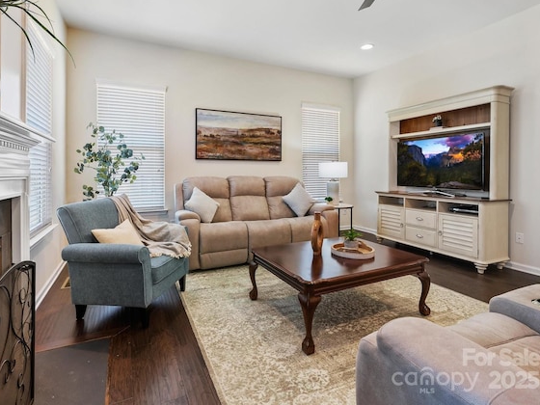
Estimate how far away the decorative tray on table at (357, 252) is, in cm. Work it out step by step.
Endpoints: (330, 250), (375, 250)
Real size ≈ 36.5 cm
Size in pixels = 375 - 330 = 45 px
Focal length ≈ 290 px
Distance from the camera = focal length * real size / size in pixels = 290 * 36.5 / 45 = 235.2 cm
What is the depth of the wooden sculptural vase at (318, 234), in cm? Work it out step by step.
Endpoints: (318, 212), (316, 256)
Real size ≈ 35.7 cm
Size in pixels = sqrt((318 - 316)^2 + (256 - 212)^2) = 44 px
Distance from the camera = focal length * real size / size in pixels = 290 * 35.7 / 44 = 235.3 cm
